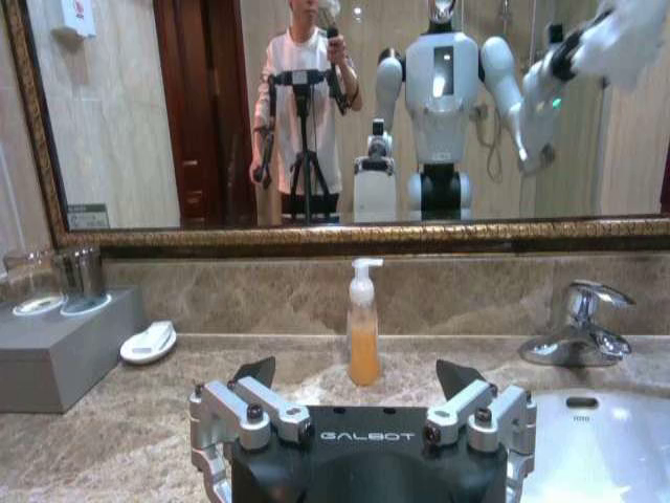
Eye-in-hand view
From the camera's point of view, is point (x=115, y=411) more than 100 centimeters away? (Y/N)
N
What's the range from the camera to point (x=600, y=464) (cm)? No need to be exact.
Approx. 52 centimeters
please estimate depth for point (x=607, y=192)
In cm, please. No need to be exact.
Approx. 203 centimeters
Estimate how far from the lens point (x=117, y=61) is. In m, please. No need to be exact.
Approx. 1.00 meters
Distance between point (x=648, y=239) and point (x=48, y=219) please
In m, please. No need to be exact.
Approx. 1.15 meters
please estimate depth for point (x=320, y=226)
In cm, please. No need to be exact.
Approx. 66 centimeters
